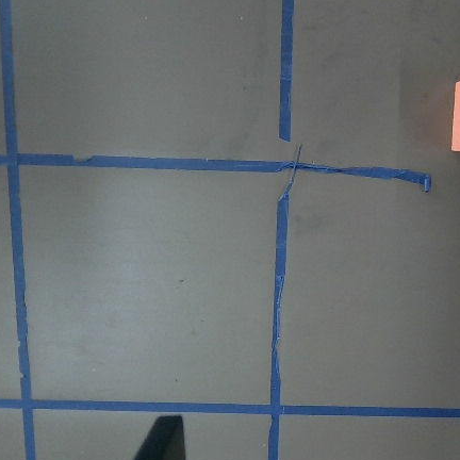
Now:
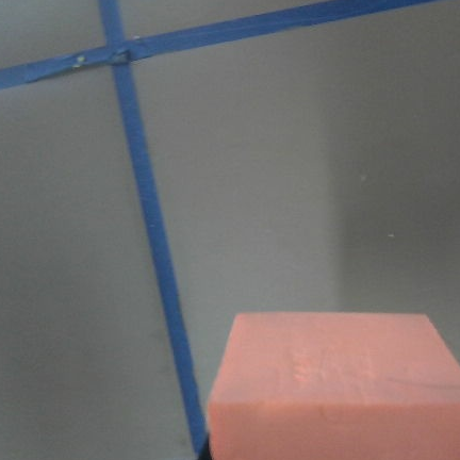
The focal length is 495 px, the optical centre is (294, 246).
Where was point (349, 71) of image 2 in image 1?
out of view
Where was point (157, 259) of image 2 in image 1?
[1, 4]
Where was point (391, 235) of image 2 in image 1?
[147, 19]
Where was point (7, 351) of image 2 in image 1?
out of view
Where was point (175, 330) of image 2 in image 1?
[6, 53]
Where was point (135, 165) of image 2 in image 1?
out of view
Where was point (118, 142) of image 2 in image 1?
out of view
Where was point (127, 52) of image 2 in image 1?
out of view
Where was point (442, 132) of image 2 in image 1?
out of view
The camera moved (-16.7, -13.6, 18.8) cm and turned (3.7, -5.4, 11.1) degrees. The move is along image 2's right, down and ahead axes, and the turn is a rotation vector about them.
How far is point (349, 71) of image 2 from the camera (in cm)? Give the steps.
Same point in image 1: out of view, so can't triangulate
Depth ≈ 24.7 cm
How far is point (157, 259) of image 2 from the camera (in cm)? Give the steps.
Same point in image 1: (1, 4)
Lens distortion: small
Corrected for the turn = (1, 4) rotated by (-3.7, 5.4, -11.1) degrees = (33, 105)
Parallax in y = 105 - 259 = -154 px
Pixels from centre = 105 - 246 = -141 px
Depth = (focal length * move down - pixels from centre * move ahead) / parallax = (495 * (-13.6) - (-141) * 18.8) / (-154) = (-6732 - (-2650.8)) / (-154) = -4081.2 / (-154) = 26.5 cm
